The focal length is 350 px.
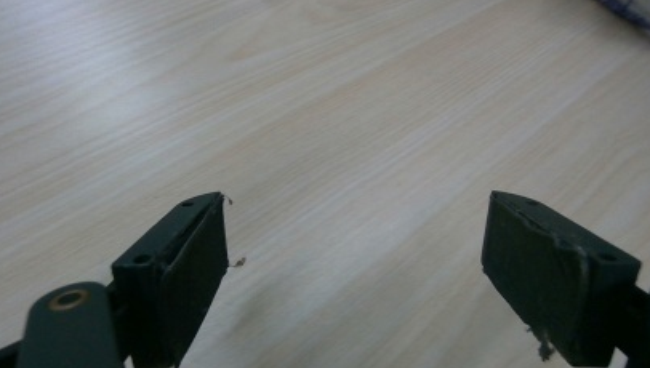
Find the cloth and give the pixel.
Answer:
(637, 7)

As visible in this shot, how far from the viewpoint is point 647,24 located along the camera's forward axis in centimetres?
21.3

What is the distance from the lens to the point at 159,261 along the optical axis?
65 millimetres

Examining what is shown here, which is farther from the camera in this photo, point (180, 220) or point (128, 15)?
point (128, 15)

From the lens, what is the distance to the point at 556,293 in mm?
68

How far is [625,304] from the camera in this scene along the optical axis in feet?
0.198

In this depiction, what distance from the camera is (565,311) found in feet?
0.215

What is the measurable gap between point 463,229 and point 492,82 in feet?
0.307

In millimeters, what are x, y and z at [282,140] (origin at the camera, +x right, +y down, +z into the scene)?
(-19, -20, 158)

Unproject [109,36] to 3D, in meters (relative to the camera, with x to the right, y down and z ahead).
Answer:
(-0.122, -0.084, 0.198)

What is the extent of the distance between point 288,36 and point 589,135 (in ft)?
0.542

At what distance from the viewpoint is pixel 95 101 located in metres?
0.169

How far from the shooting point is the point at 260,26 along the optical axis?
20.6cm

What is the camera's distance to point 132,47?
0.192 m

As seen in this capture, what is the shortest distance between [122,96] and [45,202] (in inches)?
2.41

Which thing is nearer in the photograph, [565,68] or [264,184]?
[264,184]

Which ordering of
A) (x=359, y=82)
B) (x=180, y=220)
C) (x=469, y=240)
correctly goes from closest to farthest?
(x=180, y=220), (x=469, y=240), (x=359, y=82)

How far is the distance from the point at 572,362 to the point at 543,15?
0.760 feet
